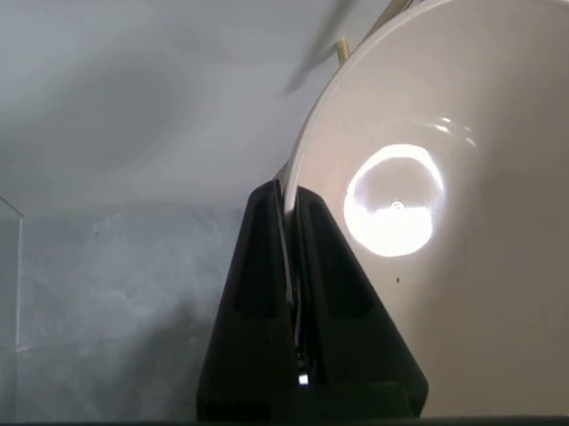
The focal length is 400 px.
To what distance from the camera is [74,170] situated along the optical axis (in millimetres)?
453

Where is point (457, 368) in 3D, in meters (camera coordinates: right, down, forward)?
(0.066, 0.060, 0.155)

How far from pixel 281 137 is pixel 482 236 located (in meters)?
0.314

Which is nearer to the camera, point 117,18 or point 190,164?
point 117,18

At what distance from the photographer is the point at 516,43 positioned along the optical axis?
13.8cm

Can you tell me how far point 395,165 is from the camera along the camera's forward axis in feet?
0.549

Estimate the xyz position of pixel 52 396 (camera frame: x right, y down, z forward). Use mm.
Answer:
(-393, 312, 638)

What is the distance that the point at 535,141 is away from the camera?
16.3cm

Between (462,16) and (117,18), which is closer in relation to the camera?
(462,16)

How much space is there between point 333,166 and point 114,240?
67.6 centimetres

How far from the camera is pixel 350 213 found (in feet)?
0.545

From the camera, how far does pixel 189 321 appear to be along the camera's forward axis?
2.445 feet

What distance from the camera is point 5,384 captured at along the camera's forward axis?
1.909ft

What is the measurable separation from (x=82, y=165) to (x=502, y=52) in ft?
1.425

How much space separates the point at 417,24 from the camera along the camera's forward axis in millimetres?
121

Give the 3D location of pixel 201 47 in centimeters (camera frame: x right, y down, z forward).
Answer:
(-6.0, -11.8, 27.9)

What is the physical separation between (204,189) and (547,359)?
518mm

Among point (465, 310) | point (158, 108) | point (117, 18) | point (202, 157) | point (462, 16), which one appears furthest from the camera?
point (202, 157)

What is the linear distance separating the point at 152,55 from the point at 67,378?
0.614 m

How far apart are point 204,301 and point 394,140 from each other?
66.5cm

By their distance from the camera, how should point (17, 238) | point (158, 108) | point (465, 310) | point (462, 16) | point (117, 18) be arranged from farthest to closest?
point (17, 238), point (158, 108), point (117, 18), point (465, 310), point (462, 16)

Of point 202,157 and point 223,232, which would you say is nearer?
point 202,157

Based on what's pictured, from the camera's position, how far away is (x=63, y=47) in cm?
25.4
